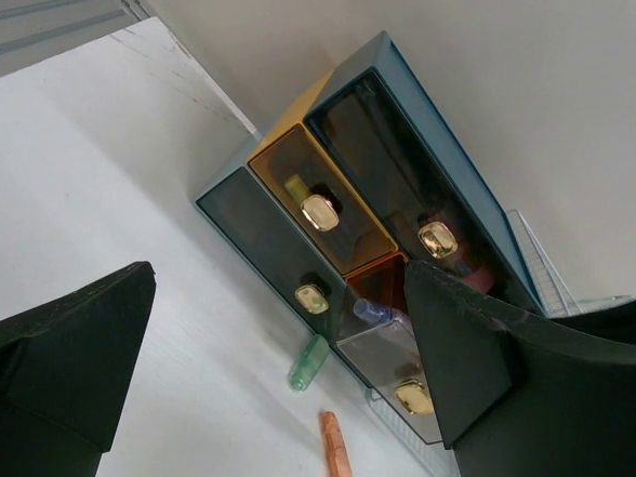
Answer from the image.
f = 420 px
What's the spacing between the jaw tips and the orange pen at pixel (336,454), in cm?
35.7 cm, roughly.
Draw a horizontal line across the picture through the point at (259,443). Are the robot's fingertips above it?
Yes.
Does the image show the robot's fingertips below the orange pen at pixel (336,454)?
No.
